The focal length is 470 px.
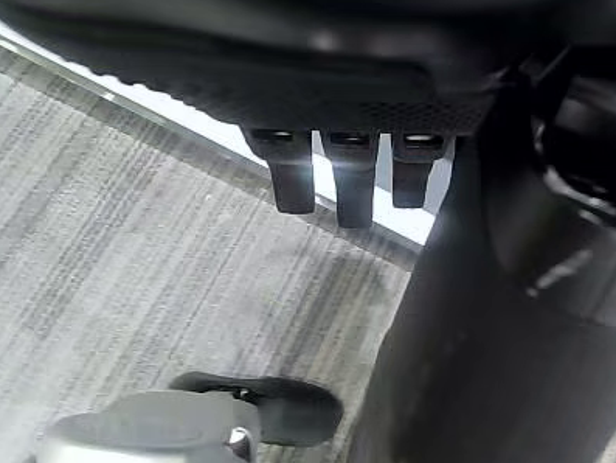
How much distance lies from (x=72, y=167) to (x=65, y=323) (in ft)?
0.592

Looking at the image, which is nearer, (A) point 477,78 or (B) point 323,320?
(A) point 477,78

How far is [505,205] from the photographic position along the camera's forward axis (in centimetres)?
5.9

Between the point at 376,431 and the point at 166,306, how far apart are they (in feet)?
1.792

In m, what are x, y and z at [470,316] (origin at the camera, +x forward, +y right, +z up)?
(0.065, 0.023, -0.012)

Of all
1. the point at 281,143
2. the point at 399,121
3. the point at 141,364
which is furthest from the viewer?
the point at 141,364

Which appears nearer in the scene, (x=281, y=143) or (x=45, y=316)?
(x=281, y=143)

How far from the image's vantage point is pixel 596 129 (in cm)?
5.5

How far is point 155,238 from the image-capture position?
0.617 m

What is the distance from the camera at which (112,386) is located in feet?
1.929

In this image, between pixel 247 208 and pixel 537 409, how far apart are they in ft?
1.902

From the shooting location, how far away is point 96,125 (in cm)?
63.5

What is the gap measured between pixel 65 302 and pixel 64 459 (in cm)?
41.1

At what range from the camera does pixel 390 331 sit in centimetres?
9.3

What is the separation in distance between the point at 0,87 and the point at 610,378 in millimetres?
722

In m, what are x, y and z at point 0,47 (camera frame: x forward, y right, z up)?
(0.644, -0.355, 0.219)

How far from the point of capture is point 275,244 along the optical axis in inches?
24.57

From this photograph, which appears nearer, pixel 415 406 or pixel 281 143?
pixel 415 406

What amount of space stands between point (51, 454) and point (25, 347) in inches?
16.32

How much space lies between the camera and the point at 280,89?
0.223 feet

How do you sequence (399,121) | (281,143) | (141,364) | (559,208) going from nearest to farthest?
(559,208), (399,121), (281,143), (141,364)

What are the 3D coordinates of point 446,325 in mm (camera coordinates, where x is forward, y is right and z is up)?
(69, 21, -14)

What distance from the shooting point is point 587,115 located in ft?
0.178
